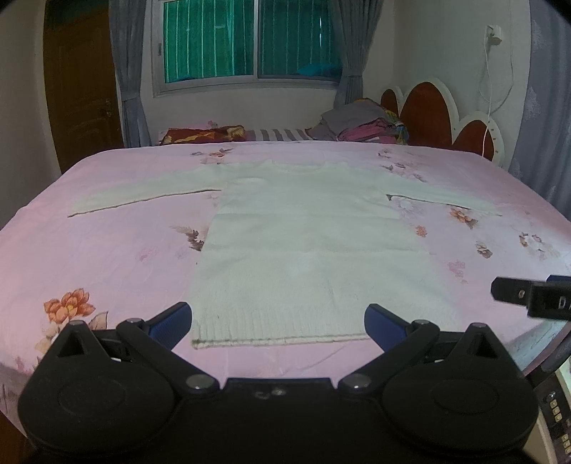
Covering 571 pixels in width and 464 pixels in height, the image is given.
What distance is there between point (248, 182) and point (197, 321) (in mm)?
385

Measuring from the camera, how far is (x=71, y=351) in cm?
6.6

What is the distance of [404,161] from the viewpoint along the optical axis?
0.794 meters

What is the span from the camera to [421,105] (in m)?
1.508

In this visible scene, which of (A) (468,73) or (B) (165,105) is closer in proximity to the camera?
(A) (468,73)

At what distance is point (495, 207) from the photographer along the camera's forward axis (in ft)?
1.861

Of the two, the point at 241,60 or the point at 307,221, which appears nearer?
the point at 307,221

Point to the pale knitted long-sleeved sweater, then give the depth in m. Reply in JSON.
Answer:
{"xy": [307, 250], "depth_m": 0.399}

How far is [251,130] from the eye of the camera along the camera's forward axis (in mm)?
2126

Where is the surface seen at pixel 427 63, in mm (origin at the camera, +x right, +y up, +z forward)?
(1078, 1315, 1395)

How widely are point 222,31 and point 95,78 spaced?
1.166 m

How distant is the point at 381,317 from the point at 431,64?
2.073 metres

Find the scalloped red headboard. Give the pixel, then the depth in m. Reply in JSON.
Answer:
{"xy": [446, 118], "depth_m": 1.296}

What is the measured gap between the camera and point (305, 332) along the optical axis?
282 mm

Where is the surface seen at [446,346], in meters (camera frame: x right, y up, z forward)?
(0.062, -0.039, 0.079)

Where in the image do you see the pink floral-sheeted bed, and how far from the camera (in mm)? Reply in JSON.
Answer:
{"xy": [107, 250], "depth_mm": 380}

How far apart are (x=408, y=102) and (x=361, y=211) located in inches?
67.87

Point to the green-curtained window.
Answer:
[250,43]

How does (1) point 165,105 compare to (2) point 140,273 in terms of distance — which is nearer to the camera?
(2) point 140,273

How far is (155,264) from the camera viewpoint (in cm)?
36.1

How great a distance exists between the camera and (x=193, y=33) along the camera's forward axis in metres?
1.612
